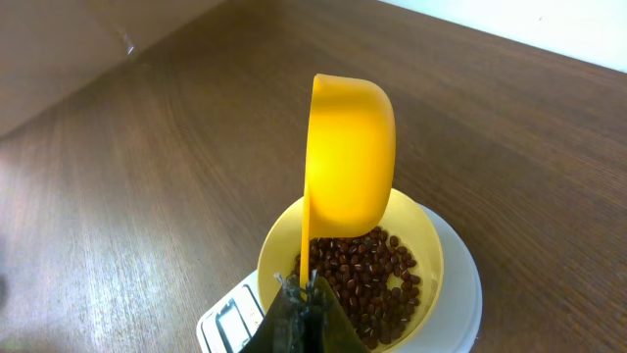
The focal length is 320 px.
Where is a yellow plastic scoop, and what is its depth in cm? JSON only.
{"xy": [351, 137], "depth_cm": 10.5}
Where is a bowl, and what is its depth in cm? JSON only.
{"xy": [406, 222], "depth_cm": 22.7}
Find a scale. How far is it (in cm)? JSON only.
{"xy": [227, 325], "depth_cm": 27.0}
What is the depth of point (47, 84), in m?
0.730
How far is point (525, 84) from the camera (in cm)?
35.4
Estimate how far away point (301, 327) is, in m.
0.071
